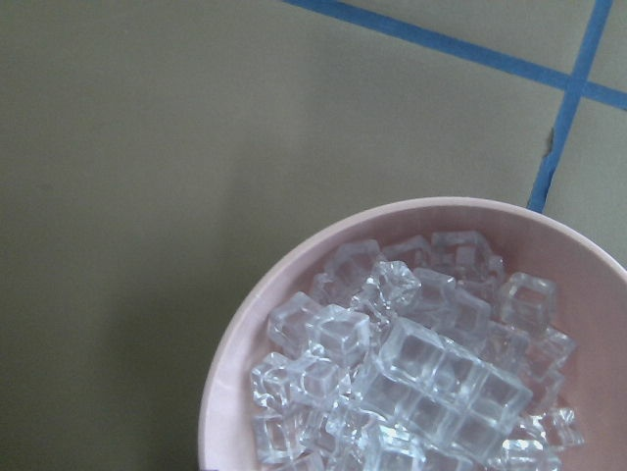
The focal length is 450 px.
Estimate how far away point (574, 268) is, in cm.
20.2
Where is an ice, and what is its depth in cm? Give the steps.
Location: (527, 298)
Edge pixels: (499, 296), (553, 312)
Span in the image = sqrt((553 - 499)^2 + (312 - 296)^2) = 56 px
Actual span ≈ 2.9 cm
Depth = focal length * actual span / span in the image = 450 * 2.9 / 56 = 23.3 cm
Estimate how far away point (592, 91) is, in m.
0.275
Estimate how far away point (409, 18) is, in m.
0.273
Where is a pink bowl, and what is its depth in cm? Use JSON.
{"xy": [539, 245], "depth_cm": 20.4}
